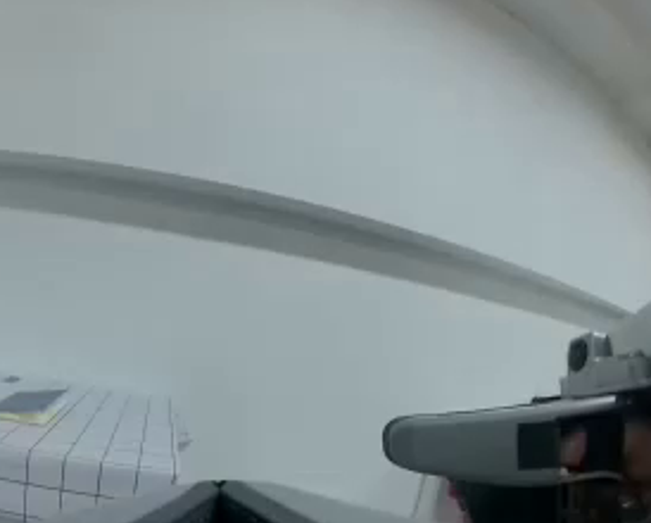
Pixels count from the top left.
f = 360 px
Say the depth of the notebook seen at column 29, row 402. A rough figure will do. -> 0.63 m
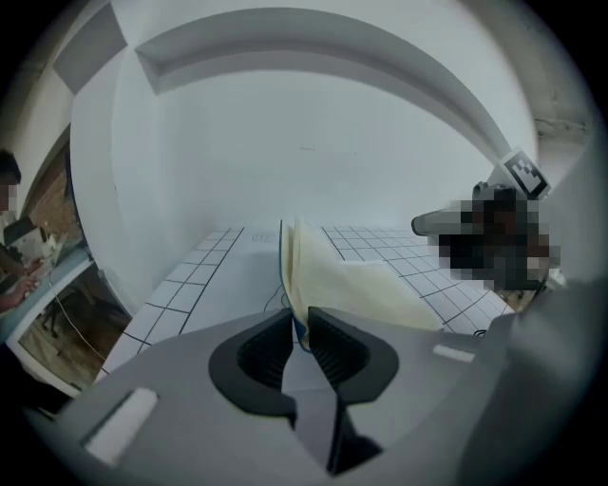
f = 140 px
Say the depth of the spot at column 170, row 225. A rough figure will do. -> 0.47 m
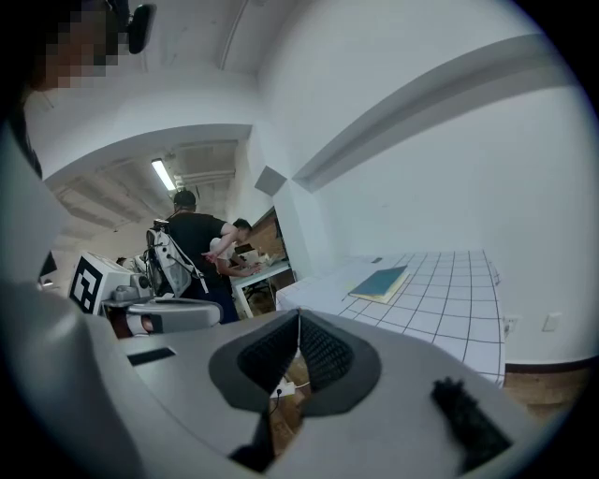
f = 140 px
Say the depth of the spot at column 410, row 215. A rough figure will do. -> 0.62 m
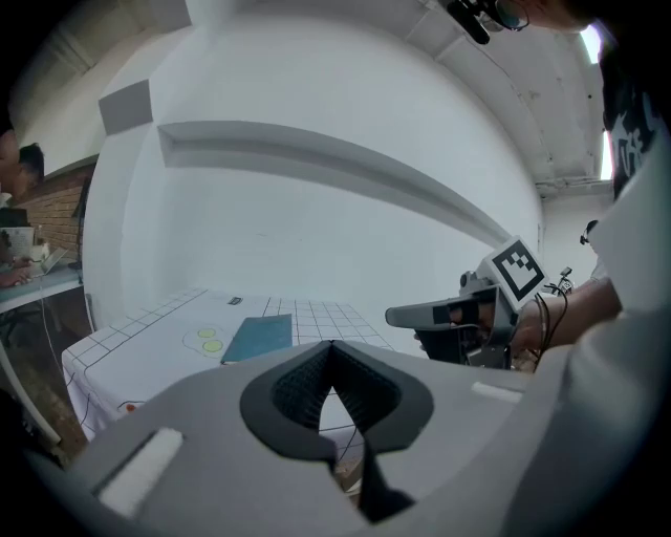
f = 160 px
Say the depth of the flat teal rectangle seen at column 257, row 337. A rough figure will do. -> 0.36 m
